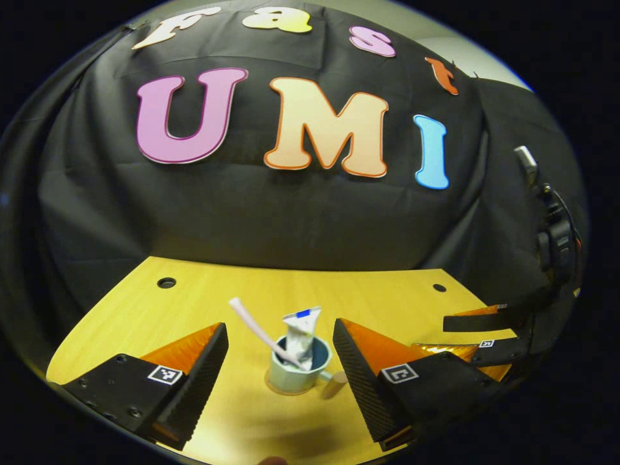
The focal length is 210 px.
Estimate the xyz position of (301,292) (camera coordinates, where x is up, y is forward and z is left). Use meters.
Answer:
(-0.183, 0.529, 0.020)

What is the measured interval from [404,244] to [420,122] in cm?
48.4

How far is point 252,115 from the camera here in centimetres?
40.9

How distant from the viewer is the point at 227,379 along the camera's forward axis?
0.753 feet

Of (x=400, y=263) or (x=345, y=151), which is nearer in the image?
(x=345, y=151)

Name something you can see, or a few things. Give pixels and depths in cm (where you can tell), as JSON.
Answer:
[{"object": "crumpled white toothpaste tube", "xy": [302, 336]}, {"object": "pink toothbrush", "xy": [256, 328]}, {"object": "pale teal cup", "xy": [295, 374]}, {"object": "yellow wooden desktop", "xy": [204, 304], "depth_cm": 39.9}]

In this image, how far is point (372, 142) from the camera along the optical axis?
0.510 m

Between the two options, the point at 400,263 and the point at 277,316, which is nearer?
the point at 277,316

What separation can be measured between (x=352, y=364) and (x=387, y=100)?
680 mm

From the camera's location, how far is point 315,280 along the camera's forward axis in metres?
0.600

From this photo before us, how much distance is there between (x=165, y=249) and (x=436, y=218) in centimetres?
94.4

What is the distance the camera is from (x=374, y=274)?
27.25 inches

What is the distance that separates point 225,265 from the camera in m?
0.582

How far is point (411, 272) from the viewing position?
0.729 meters

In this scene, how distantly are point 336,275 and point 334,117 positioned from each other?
0.526m

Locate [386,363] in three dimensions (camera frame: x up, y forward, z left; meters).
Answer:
(-0.077, 0.083, -0.044)

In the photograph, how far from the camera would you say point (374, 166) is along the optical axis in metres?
0.543

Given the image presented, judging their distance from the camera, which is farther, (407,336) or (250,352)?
(407,336)
